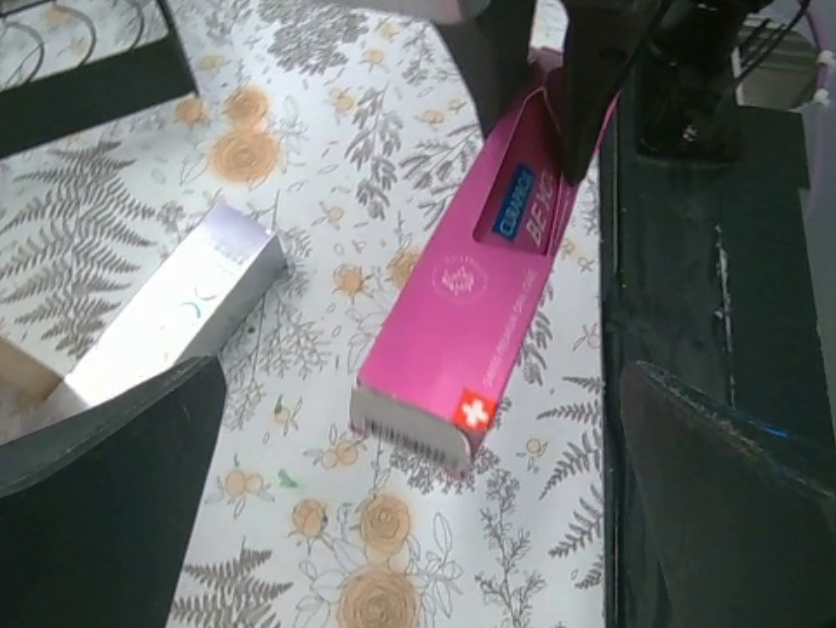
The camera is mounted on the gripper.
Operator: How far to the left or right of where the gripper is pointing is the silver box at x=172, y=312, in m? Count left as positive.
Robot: 0.135
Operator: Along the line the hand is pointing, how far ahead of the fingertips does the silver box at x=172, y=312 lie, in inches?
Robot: 5.6
